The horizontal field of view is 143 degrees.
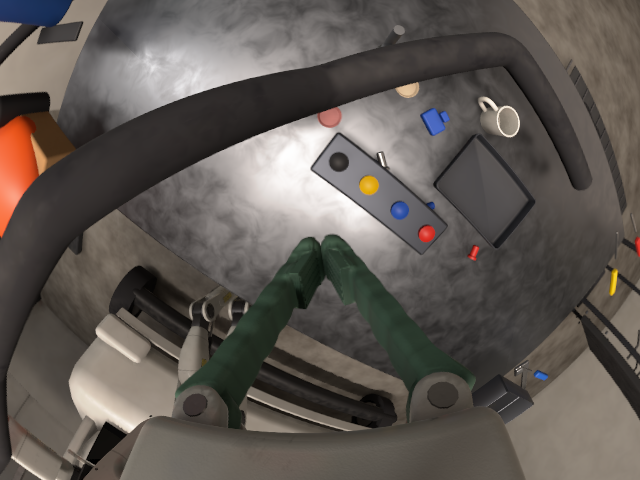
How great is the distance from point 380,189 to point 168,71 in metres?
0.540

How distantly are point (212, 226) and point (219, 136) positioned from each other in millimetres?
392

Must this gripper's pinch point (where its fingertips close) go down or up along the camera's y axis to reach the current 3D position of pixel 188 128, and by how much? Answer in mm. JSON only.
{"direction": "up", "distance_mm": 109}

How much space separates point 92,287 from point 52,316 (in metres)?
1.523

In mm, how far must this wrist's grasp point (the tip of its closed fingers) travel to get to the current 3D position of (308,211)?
383

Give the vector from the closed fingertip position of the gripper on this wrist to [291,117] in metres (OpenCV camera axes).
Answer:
(-0.036, -0.157, 0.105)

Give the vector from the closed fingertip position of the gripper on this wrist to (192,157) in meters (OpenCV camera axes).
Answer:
(-0.122, -0.088, 0.035)

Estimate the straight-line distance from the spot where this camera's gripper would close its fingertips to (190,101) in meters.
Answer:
0.187

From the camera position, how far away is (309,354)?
182.3 centimetres

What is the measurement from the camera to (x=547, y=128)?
0.362m

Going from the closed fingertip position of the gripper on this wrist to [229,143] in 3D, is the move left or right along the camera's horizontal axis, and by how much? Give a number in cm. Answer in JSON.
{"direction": "left", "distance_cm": 9.5}

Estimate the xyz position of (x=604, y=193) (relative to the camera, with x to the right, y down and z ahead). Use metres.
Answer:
(0.992, -0.162, 0.480)

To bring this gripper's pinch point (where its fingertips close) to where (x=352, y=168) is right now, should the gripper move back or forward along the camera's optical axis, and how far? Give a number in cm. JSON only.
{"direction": "forward", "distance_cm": 27.7}

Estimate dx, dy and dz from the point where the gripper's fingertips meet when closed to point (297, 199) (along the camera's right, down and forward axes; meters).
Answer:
(-0.050, -0.097, 0.365)

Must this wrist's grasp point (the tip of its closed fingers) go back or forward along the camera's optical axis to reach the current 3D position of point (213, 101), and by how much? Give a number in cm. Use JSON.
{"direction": "forward", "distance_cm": 2.6}

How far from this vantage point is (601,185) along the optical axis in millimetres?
471

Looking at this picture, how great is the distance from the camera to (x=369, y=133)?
0.480 meters

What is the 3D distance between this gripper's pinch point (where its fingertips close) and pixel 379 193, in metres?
0.329

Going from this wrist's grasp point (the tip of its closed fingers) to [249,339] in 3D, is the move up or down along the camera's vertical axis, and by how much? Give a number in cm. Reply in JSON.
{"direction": "down", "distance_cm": 3.1}

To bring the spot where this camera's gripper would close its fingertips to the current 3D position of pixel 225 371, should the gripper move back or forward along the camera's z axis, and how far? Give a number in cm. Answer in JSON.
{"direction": "back", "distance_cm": 9.5}
